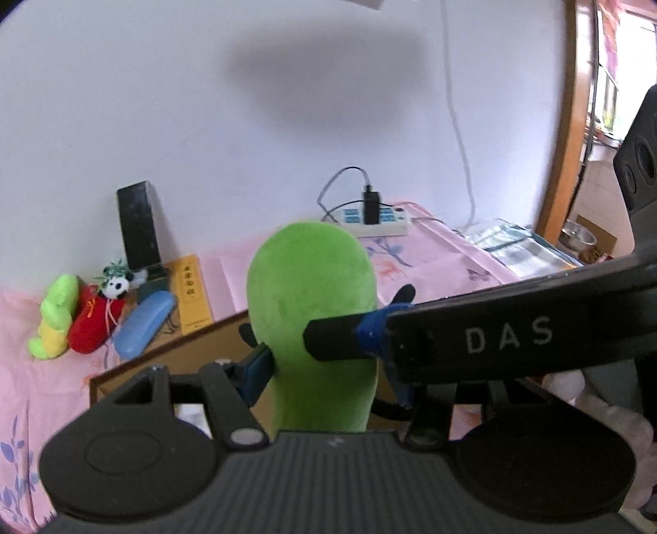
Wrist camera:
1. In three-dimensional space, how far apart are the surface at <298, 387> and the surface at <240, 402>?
The distance is about 0.06 meters.
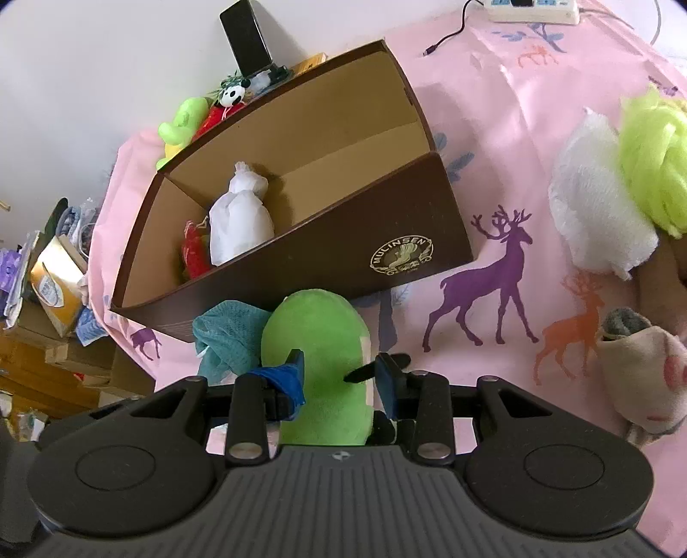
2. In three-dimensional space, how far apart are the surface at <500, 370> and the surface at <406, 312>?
The distance is about 0.09 meters.
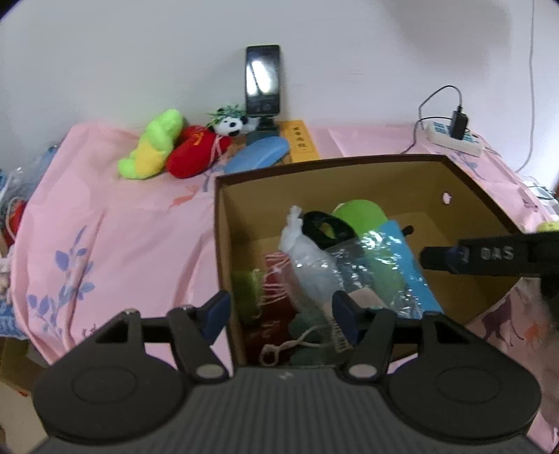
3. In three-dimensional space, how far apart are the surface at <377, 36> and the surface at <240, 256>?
The distance is about 0.58 meters.
